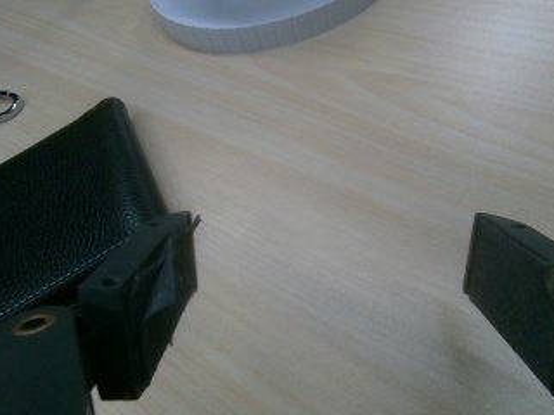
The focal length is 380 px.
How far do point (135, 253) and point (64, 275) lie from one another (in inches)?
3.30

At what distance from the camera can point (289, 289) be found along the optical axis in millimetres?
137

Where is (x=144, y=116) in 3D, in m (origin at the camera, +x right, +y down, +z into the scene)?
(-0.071, -0.049, 0.205)

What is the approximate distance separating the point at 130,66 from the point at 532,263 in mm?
234

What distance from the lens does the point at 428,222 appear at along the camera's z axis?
0.457ft

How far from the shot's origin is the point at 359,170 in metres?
0.158

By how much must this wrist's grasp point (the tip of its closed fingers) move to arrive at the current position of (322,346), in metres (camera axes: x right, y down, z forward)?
(0.001, 0.038, 0.012)

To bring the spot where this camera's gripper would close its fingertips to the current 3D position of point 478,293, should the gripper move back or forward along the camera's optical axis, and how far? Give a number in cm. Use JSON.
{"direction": "back", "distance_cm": 2.2}

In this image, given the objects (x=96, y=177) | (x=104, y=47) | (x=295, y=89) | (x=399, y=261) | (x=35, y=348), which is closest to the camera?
(x=35, y=348)

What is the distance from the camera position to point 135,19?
0.259 meters

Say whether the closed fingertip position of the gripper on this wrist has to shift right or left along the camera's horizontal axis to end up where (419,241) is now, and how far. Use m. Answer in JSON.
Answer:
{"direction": "right", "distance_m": 0.038}

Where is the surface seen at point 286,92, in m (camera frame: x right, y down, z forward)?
(0.005, -0.059, 0.193)

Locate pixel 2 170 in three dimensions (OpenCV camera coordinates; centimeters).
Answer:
(-13.1, -1.8, 18.5)

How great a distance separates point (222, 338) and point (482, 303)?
0.279 ft

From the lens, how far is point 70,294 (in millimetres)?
143

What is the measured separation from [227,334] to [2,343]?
8.2 centimetres

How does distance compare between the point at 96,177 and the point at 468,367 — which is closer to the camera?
the point at 468,367

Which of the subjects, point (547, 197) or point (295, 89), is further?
point (295, 89)

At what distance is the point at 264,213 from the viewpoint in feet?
0.515

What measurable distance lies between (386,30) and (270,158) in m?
0.102

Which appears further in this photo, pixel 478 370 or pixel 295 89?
pixel 295 89

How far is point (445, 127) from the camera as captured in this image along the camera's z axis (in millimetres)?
160

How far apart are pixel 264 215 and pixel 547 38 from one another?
0.529 ft

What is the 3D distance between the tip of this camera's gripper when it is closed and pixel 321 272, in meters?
0.030

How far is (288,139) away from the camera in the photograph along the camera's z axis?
17.6 centimetres

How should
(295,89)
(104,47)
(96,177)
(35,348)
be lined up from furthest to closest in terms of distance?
1. (104,47)
2. (295,89)
3. (96,177)
4. (35,348)

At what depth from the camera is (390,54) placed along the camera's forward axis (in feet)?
0.630
